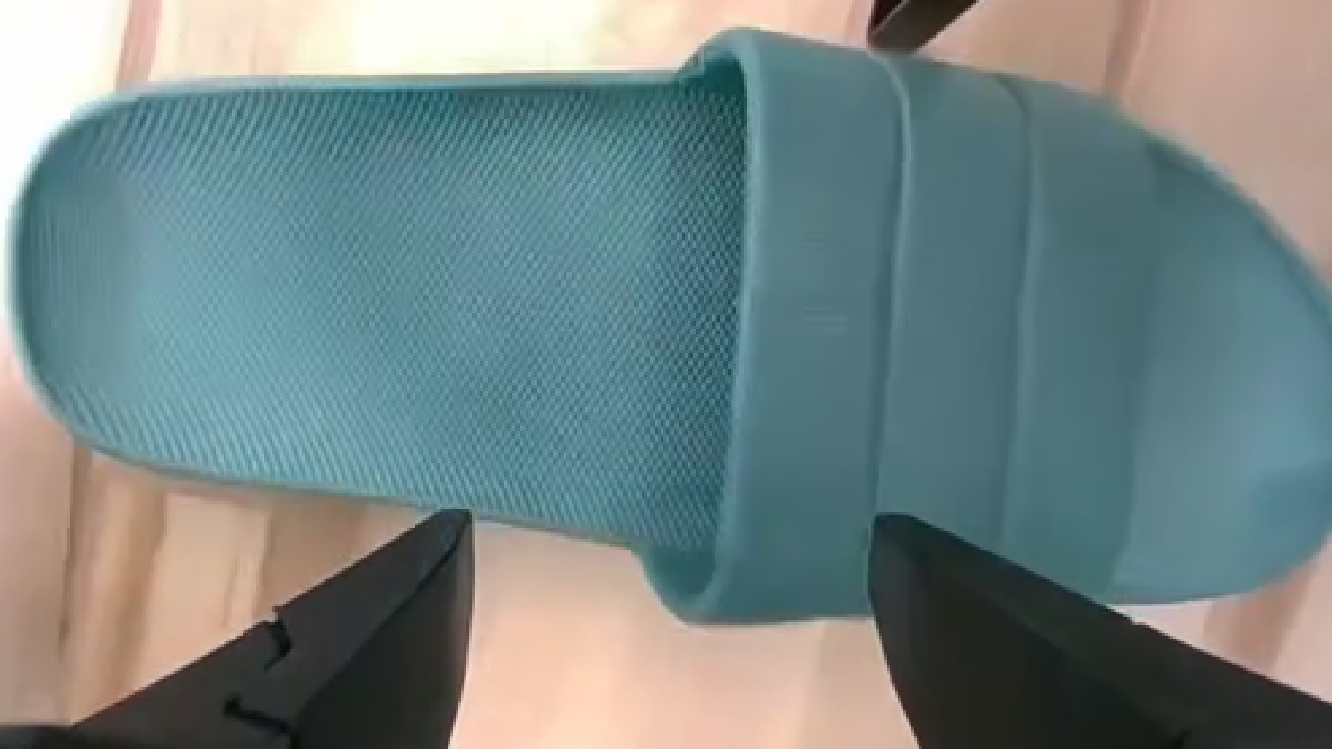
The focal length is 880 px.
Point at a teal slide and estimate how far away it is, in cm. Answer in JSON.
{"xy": [777, 292], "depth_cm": 13.7}
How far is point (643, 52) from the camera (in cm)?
19.8
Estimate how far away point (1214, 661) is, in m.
0.07
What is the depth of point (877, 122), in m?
0.14
